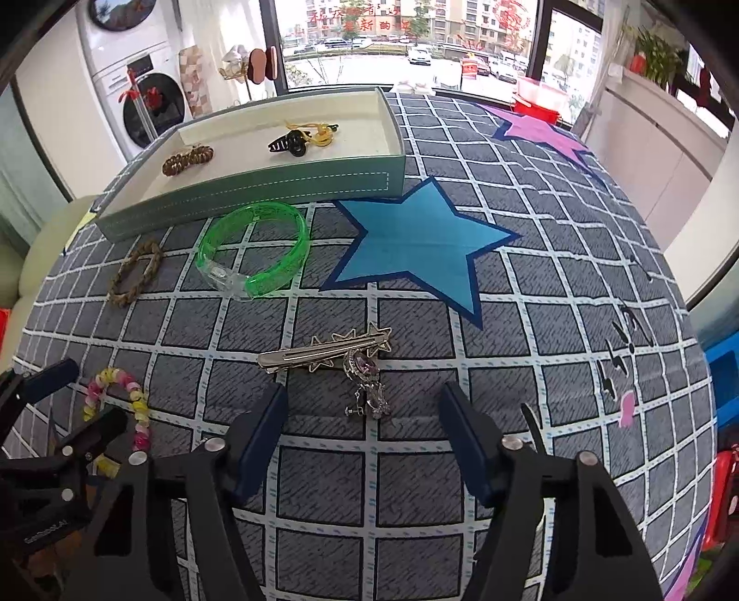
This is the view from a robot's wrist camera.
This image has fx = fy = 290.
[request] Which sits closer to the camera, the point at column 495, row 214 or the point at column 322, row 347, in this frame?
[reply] The point at column 322, row 347
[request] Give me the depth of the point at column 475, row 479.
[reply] 7.0 centimeters
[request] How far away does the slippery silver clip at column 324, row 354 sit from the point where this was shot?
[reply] 12.8 centimeters
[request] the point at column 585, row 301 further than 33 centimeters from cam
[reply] Nope
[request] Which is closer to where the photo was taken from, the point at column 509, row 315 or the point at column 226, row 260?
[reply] The point at column 509, row 315
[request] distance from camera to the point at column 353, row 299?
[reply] 15.1 centimeters
